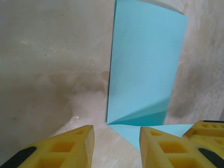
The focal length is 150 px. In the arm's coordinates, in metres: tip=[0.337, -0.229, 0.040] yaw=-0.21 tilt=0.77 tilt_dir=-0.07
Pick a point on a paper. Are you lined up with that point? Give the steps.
Paper: at (146, 64)
Where the gripper would land, going straight down: (93, 116)
Error right in the image ≈ 0.059 m
Error up in the image ≈ 0.031 m
Image right, in the arm's axes = (cos(yaw), sin(yaw)) = (cos(-0.21), sin(-0.21)) = (0.978, -0.208)
Image up, in the arm's axes = (-sin(yaw), cos(yaw)) = (0.208, 0.978)
Move = error right · image right + error up · image up = 0.059 · (0.978, -0.208) + 0.031 · (0.208, 0.978) = (0.064, 0.018) m
Goal = tip + move = (0.337, -0.229) + (0.064, 0.018) = (0.401, -0.211) m
Distance to move = √(0.064² + 0.018²) = 0.066 m
Lined up (within 0.02 m)? 0.066 ≥ 0.02, so no
